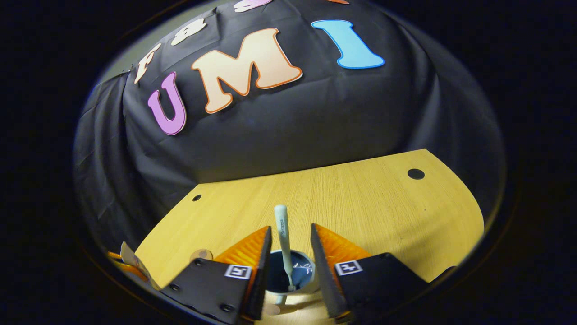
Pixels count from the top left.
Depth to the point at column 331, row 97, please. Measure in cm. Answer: 38.1 cm
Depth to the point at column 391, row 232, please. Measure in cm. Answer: 19.2 cm
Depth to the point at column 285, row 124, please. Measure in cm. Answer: 45.7 cm
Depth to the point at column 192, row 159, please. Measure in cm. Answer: 53.7 cm
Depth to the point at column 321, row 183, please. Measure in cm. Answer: 41.9 cm
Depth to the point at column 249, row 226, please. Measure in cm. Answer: 33.2 cm
